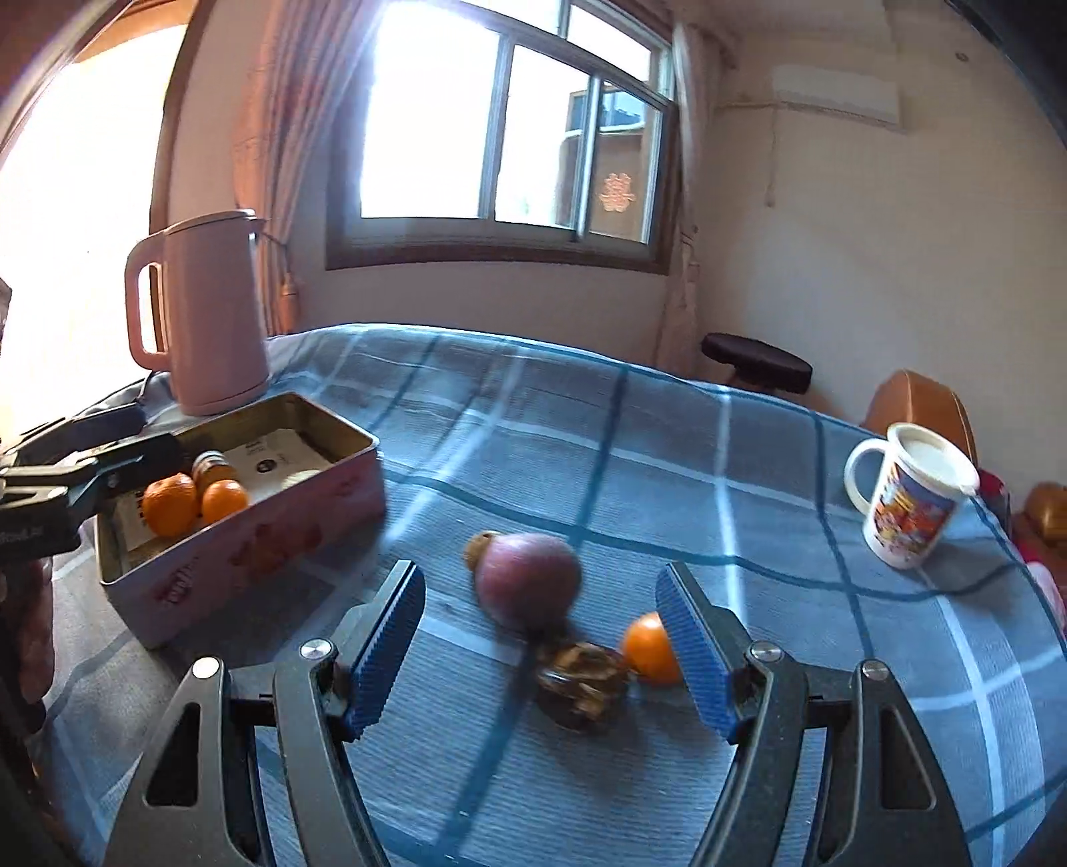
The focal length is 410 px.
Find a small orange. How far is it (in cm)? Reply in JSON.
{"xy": [646, 645], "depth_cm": 16.1}
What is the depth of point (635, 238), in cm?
200.5
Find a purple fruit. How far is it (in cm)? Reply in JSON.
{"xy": [527, 576], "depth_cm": 17.1}
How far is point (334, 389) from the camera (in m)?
0.401
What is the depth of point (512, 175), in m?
1.342
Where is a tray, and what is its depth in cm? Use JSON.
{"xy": [224, 573], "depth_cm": 16.4}
